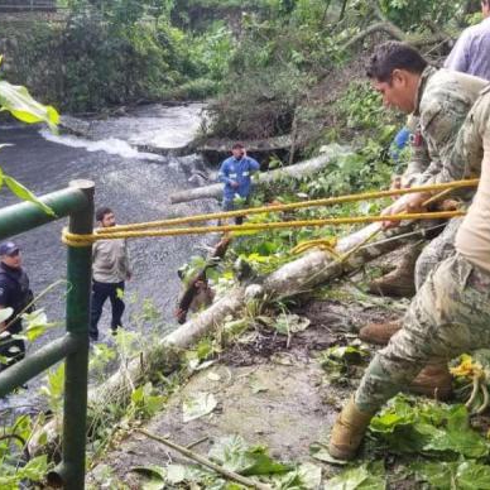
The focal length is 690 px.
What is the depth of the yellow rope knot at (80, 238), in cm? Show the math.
Opposite edges: (61, 231), (97, 240)
Physical size ≈ 8.9 cm
Size in the image = sqrt((97 - 61)^2 + (240 - 231)^2) = 37 px
Depth = focal length * physical size / size in the image = 690 * 8.9 / 37 = 166.0 cm
